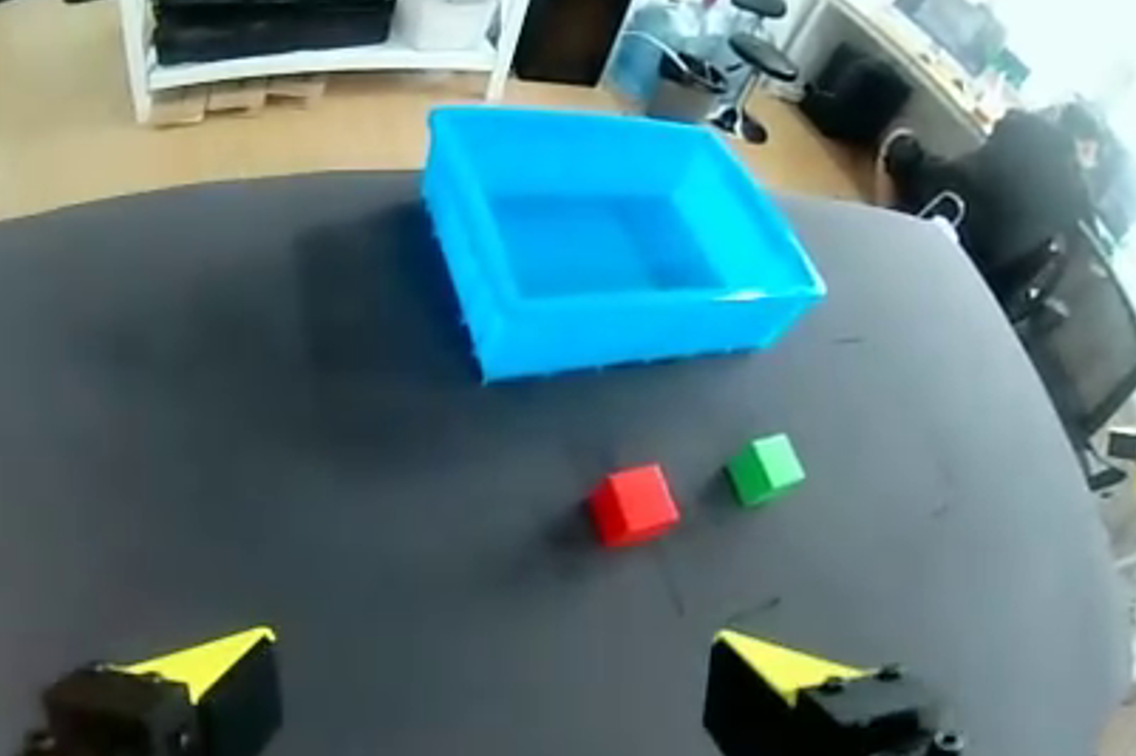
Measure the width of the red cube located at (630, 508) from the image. 4 centimetres
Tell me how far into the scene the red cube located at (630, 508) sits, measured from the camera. 28 centimetres
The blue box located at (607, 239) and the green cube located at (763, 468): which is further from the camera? the blue box
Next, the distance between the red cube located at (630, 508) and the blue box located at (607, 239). 21 centimetres
